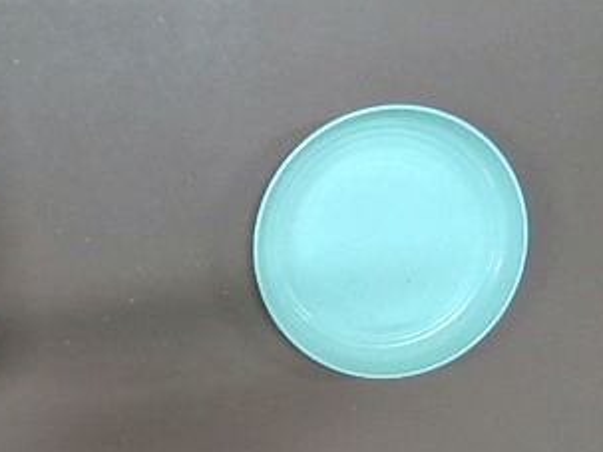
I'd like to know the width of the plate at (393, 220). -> Approximately 19.8 cm
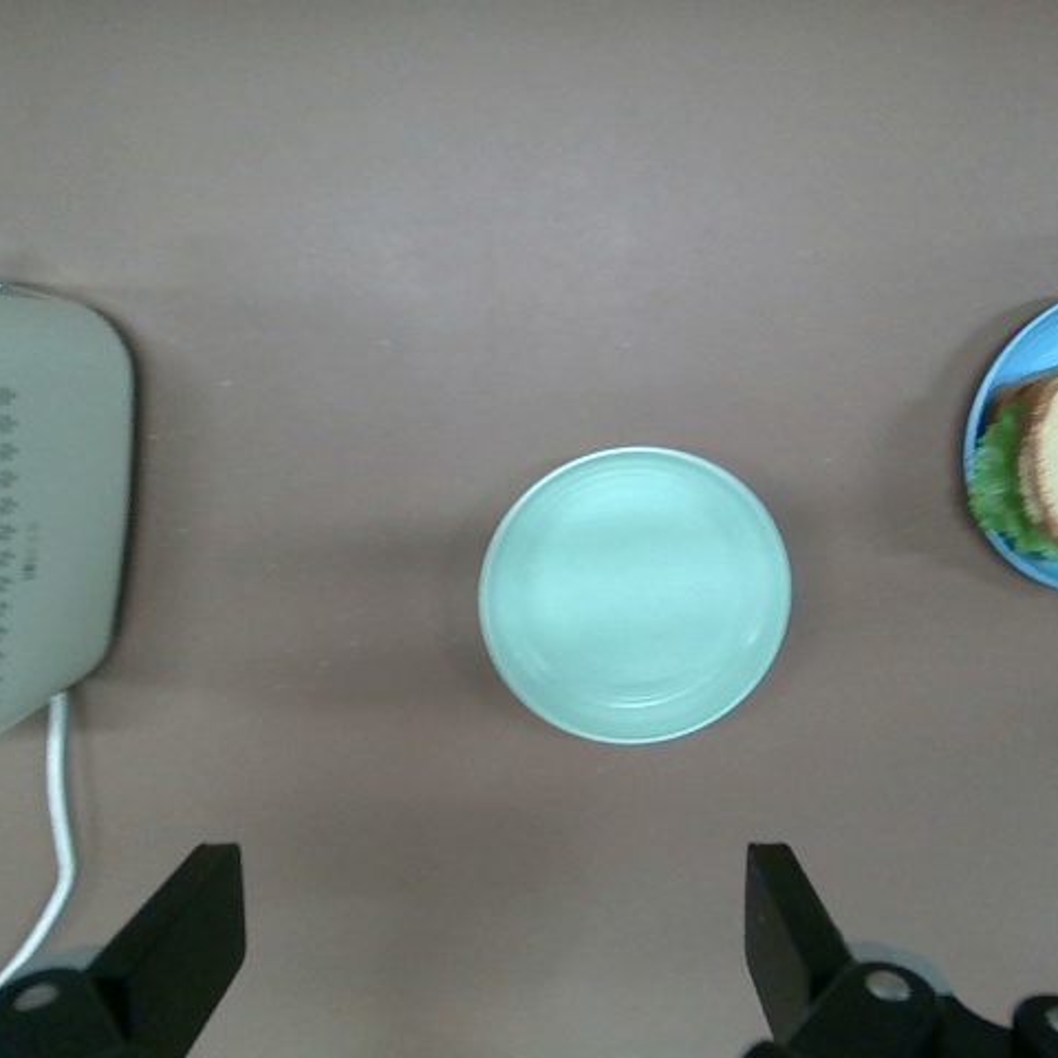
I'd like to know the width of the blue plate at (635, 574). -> Approximately 20.3 cm
